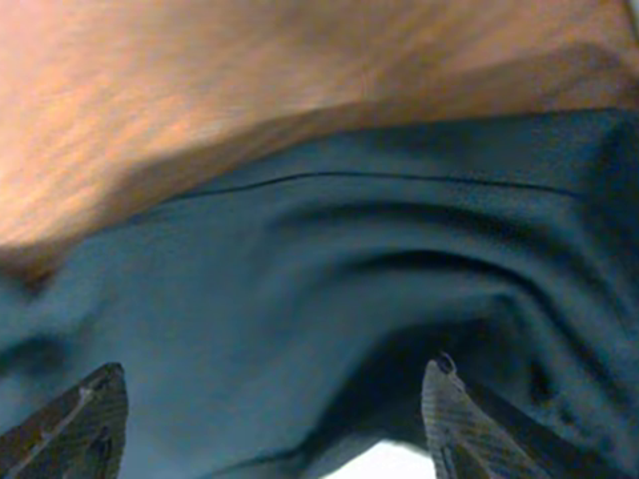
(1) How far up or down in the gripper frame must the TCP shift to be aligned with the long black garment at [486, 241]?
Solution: Estimate: 0.5 inches up.
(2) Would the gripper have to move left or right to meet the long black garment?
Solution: Right for the long black garment.
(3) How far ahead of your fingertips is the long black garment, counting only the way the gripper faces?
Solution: Roughly 2.1 inches.
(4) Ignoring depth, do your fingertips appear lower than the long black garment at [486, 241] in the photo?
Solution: Yes.
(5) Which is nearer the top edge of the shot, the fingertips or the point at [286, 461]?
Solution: The fingertips are nearer the top of the shot than the point at [286, 461].
